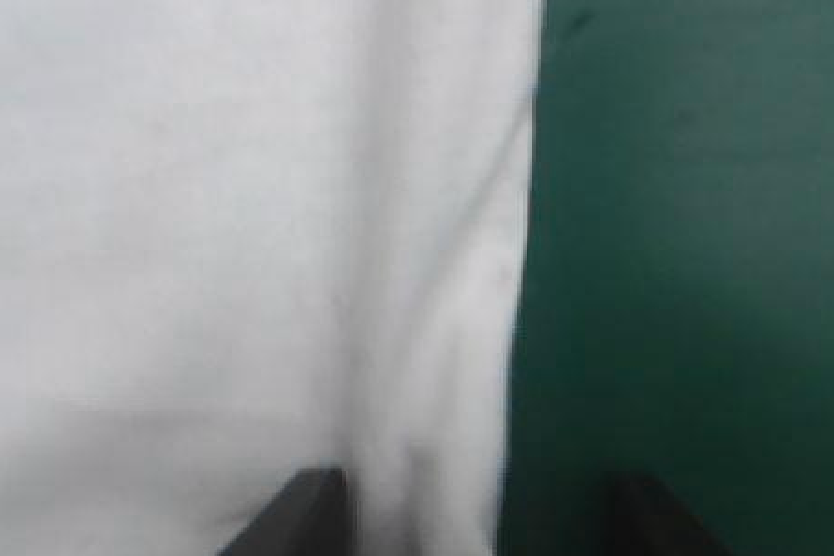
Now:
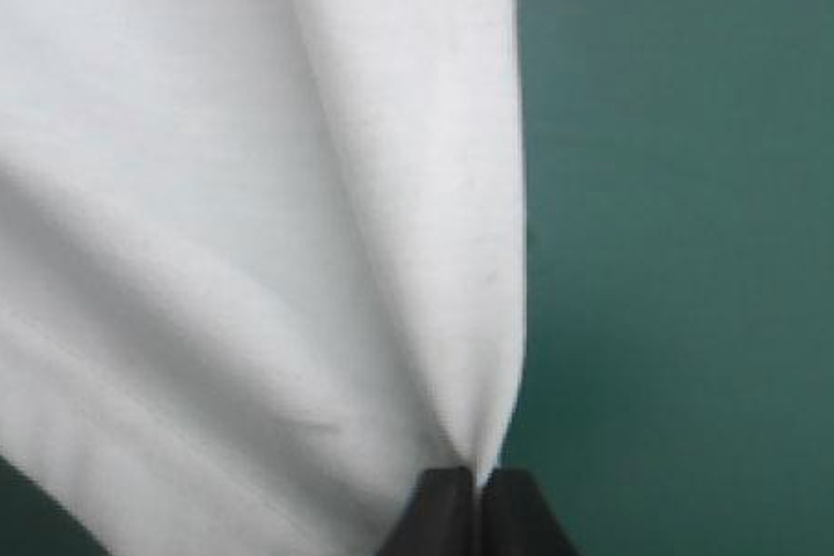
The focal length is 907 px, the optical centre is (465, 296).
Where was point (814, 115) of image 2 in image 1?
out of view
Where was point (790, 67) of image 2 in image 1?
out of view
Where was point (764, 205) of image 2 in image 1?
out of view
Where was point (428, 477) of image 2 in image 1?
on the gripper
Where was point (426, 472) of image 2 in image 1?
on the gripper
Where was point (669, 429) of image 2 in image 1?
out of view
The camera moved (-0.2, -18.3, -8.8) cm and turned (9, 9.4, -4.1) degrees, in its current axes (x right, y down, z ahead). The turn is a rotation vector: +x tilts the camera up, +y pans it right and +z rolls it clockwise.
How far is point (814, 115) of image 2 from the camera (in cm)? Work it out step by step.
Same point in image 1: out of view, so can't triangulate
Estimated depth ≈ 18.6 cm
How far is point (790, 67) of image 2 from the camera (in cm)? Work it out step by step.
Same point in image 1: out of view, so can't triangulate
Estimated depth ≈ 18.5 cm
